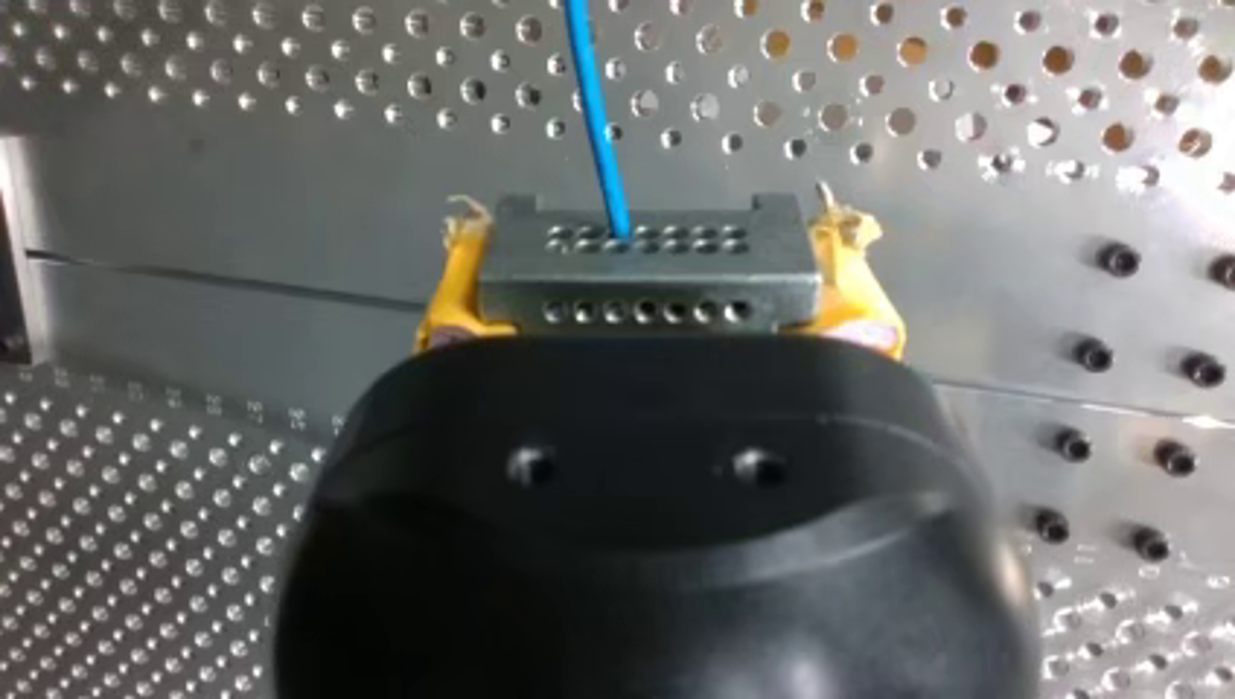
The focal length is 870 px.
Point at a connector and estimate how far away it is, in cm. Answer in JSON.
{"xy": [642, 254], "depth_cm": 12.5}
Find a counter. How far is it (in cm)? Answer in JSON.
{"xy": [948, 176], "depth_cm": 26.8}
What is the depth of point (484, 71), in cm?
29.6
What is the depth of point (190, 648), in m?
0.424
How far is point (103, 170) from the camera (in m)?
0.351
